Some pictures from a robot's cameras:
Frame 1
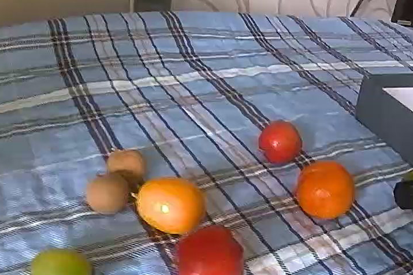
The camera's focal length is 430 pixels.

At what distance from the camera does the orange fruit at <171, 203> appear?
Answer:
roughly 23.5cm
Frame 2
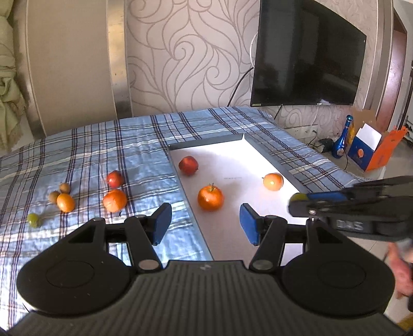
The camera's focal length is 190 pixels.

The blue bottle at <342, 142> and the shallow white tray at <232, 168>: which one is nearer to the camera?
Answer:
the shallow white tray
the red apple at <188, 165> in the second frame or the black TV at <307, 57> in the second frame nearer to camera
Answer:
the red apple
